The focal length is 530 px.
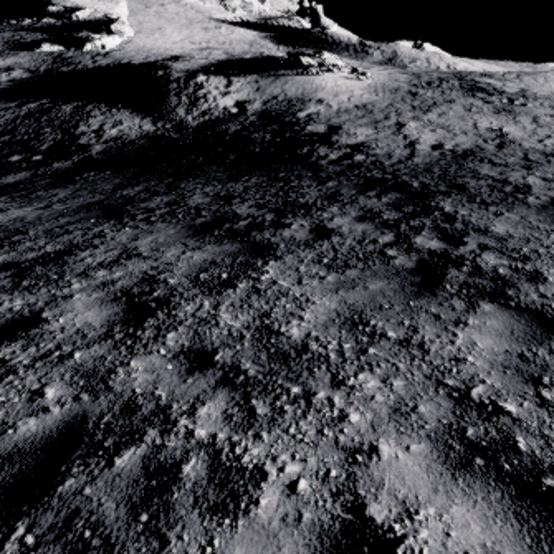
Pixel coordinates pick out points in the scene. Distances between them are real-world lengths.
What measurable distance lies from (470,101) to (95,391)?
27.3 meters

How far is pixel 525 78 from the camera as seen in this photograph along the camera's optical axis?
38.9 meters

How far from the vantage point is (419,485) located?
2993 millimetres

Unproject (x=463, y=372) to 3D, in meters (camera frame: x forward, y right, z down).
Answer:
(3.97, 1.43, 0.72)

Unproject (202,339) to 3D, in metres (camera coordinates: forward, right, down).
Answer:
(4.94, -0.60, 0.51)

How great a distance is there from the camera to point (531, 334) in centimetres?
443

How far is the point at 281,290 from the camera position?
5.92 m

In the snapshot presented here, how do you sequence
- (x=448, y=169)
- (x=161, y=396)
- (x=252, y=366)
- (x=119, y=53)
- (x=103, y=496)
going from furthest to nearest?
(x=119, y=53)
(x=448, y=169)
(x=252, y=366)
(x=161, y=396)
(x=103, y=496)

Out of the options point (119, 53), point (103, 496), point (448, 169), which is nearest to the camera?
point (103, 496)

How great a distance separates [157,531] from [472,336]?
2.82 meters

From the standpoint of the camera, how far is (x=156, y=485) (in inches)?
128

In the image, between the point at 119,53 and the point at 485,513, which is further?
the point at 119,53

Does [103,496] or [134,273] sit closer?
[103,496]

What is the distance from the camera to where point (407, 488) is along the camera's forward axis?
2981 mm

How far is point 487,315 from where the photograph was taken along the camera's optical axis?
485 cm

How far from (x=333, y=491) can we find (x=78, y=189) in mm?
12852

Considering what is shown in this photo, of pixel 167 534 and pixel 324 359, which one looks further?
pixel 324 359

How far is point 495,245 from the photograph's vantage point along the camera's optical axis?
6747 millimetres

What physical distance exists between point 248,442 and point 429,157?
41.2 ft

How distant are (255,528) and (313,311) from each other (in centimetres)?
261

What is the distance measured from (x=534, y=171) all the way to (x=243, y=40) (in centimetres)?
5834

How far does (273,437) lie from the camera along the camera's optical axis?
3518 millimetres

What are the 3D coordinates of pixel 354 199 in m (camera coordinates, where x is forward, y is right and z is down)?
(10.18, 1.54, -1.54)
